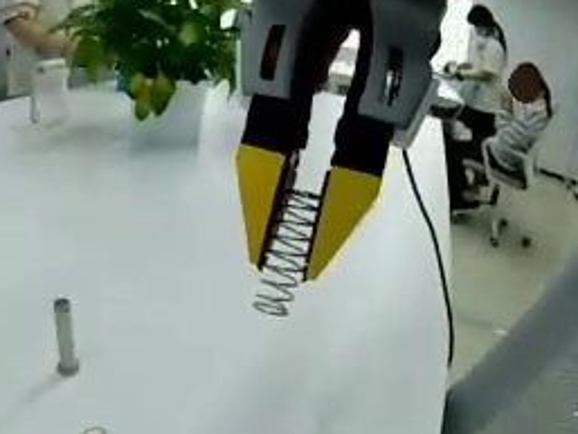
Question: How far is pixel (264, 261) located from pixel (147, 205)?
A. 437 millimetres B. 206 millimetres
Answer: A.

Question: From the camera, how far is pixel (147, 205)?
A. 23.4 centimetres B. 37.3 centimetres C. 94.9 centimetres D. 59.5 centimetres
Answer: D.

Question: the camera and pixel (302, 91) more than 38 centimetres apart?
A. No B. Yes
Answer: A.

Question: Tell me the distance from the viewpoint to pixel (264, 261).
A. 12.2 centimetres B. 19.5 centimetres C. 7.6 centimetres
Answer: B.

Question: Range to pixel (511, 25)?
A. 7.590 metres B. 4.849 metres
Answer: B.

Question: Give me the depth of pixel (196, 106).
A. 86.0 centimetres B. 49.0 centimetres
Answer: A.

